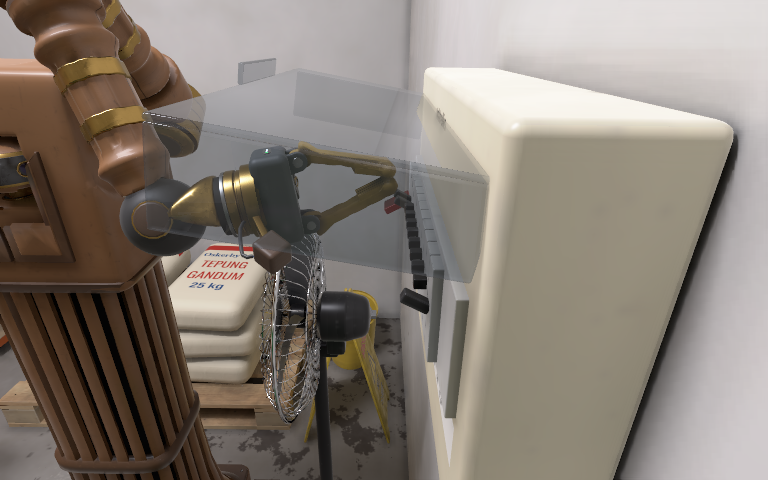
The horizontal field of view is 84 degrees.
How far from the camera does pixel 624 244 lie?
0.15 meters

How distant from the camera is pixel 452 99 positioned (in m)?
0.24

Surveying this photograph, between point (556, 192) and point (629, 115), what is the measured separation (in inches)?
1.40

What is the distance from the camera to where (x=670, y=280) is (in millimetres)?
155

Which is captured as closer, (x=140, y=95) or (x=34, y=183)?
(x=140, y=95)

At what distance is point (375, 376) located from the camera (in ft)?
5.87

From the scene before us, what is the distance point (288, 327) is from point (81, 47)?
1.629 feet

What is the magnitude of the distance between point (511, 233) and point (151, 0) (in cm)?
229.1

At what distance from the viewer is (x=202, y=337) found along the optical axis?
1750mm

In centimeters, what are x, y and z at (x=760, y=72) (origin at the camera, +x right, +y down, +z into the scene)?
(11.3, -5.0, 12.8)

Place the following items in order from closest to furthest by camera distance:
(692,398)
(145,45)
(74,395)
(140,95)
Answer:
(692,398)
(145,45)
(140,95)
(74,395)

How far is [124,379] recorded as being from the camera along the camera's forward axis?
0.85m

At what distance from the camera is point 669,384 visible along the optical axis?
0.17m

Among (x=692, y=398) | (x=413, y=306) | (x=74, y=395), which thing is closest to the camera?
(x=692, y=398)

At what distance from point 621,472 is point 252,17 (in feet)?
7.05

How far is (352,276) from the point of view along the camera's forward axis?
246.0 centimetres

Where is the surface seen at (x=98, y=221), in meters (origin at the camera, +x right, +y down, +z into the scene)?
(-0.439, -0.028, 0.655)

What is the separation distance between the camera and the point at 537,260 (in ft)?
0.50

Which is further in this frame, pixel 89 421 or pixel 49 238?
pixel 89 421

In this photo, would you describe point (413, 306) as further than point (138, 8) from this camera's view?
No

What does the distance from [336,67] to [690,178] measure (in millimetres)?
2037

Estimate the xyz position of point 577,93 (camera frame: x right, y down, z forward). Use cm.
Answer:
(9.3, -7.1, 20.5)

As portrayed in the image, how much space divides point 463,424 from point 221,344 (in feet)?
5.72
